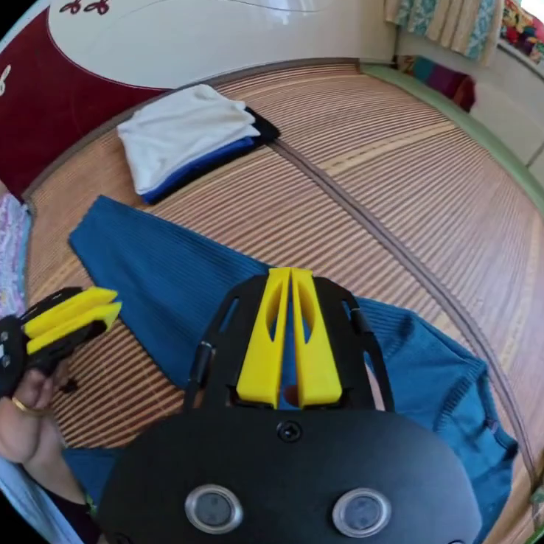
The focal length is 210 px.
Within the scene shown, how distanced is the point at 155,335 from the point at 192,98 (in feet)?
2.06

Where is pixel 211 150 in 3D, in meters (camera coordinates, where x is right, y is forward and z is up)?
(-0.132, 0.390, 0.255)

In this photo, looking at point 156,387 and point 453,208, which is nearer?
point 156,387

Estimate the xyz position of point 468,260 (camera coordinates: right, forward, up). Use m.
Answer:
(0.408, 0.308, 0.025)

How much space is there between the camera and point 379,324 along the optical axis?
0.26m

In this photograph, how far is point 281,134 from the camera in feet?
1.53

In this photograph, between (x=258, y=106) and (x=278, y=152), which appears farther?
(x=258, y=106)

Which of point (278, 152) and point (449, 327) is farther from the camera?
point (278, 152)

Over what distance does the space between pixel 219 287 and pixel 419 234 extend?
38.3 centimetres

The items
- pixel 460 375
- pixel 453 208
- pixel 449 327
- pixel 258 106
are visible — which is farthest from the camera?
pixel 258 106

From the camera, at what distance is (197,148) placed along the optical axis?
0.38 metres

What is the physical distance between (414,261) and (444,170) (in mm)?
361

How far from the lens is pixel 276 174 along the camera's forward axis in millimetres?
414

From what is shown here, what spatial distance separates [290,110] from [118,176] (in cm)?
52.9

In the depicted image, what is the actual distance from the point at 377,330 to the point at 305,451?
0.846 ft

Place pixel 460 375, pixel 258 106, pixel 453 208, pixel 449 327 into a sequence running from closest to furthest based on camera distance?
pixel 460 375 < pixel 449 327 < pixel 453 208 < pixel 258 106

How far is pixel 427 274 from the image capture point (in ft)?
1.00

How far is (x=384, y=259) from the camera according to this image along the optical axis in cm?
32.5

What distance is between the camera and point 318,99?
53.9 centimetres

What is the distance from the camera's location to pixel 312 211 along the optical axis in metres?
0.37

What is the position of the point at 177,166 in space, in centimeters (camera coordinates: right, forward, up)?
(-20.0, 37.6, 21.5)

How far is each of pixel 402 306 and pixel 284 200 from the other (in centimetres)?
28.7

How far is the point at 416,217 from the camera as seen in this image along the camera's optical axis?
35.4 centimetres
